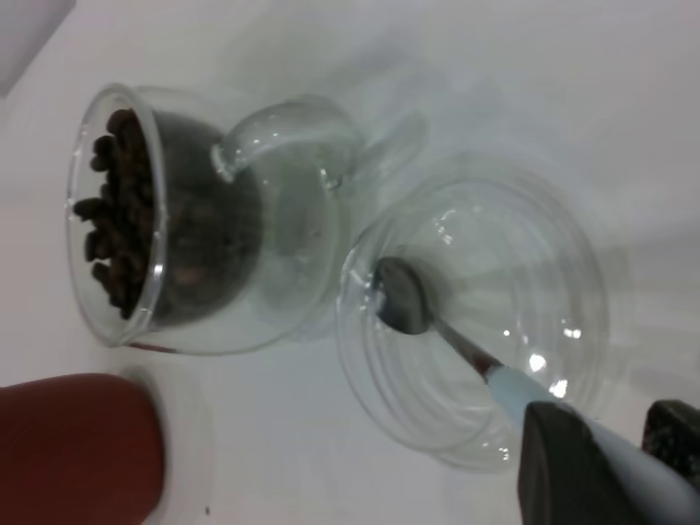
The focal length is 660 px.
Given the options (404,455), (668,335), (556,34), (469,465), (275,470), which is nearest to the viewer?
(668,335)

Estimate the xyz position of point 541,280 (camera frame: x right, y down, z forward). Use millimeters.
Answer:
(56, 3, 189)

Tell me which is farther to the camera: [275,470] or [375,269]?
[275,470]

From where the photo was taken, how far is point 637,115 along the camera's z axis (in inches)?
6.67

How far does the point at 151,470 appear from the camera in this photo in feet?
1.17

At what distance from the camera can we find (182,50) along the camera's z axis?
0.35 meters

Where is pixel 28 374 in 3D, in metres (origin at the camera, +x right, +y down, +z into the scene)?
(-0.262, 0.088, 0.557)

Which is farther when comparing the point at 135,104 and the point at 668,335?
the point at 135,104

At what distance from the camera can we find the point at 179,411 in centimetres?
35.6

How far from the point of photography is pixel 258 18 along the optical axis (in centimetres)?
29.9

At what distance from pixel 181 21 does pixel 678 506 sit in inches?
12.89

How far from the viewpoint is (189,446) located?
13.69 inches

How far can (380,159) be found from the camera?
0.787 ft

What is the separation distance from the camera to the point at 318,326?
266mm

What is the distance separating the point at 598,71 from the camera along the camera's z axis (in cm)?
17.7

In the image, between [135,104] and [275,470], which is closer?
[135,104]

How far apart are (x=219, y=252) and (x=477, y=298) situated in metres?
0.08

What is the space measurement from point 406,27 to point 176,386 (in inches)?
8.85

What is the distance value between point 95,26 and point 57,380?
0.23 metres

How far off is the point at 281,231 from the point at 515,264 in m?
0.09

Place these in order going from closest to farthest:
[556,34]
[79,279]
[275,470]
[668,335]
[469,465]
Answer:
[668,335] → [556,34] → [469,465] → [79,279] → [275,470]

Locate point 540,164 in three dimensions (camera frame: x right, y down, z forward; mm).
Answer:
(56, -30, 190)

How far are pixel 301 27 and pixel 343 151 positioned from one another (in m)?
0.06
